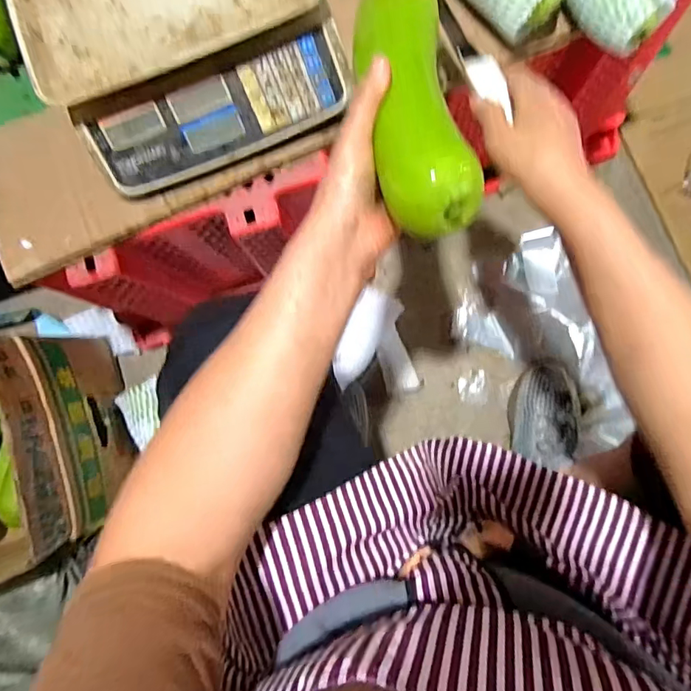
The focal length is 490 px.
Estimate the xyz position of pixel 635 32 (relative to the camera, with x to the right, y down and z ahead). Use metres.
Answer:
(0.267, -0.287, 0.417)

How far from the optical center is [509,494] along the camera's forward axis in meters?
0.470

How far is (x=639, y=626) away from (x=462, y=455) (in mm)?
187

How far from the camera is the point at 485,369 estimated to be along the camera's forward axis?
75.8 centimetres

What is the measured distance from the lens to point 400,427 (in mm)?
764

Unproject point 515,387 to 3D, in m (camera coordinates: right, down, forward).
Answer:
(0.261, 0.062, 0.742)

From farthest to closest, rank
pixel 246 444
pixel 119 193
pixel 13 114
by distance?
pixel 13 114
pixel 119 193
pixel 246 444

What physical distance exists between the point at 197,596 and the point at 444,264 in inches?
23.70

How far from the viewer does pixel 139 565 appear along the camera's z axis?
29.2cm

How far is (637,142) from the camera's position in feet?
2.539

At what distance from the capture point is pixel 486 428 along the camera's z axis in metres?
0.752

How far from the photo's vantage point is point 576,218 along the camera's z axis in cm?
34.5

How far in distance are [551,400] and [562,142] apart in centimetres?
43.2

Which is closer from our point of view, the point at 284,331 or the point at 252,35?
the point at 284,331

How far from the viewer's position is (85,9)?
0.445 metres

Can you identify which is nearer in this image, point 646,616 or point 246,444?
point 246,444

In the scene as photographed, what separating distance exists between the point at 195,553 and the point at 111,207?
360 millimetres

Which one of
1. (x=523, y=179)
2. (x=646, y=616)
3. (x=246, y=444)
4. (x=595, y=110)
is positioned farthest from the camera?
(x=595, y=110)

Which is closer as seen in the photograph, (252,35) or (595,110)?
(252,35)

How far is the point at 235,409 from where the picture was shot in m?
0.311

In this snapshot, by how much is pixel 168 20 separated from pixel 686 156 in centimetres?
76.5

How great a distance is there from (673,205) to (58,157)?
2.829ft

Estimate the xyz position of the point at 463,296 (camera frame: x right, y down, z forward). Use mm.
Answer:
(190, -80, 769)
